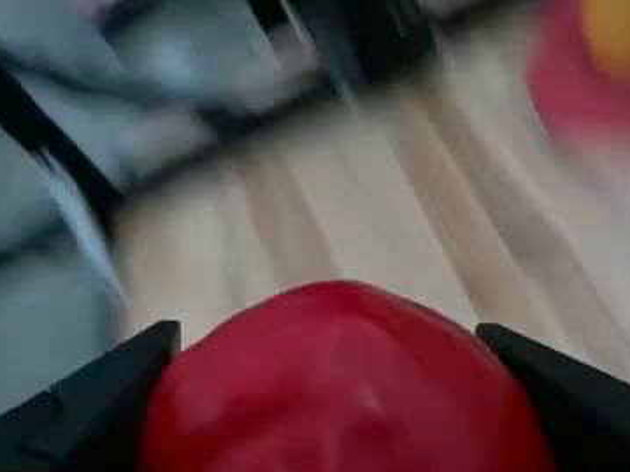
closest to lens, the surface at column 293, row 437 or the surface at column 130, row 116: the surface at column 293, row 437
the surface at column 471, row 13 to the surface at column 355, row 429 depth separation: 49.9 cm
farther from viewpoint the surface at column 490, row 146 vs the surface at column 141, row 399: the surface at column 490, row 146
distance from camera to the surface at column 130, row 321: 51.5 cm
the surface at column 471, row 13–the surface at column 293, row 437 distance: 57.2 cm
